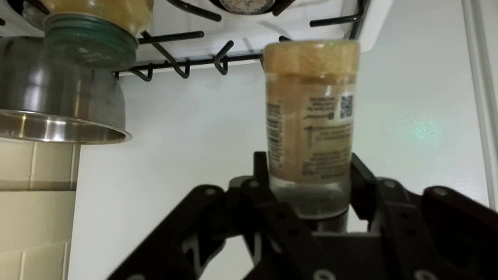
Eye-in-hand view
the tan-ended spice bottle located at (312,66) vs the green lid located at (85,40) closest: tan-ended spice bottle
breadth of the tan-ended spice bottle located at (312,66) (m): 0.039
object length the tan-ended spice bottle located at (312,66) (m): 0.078
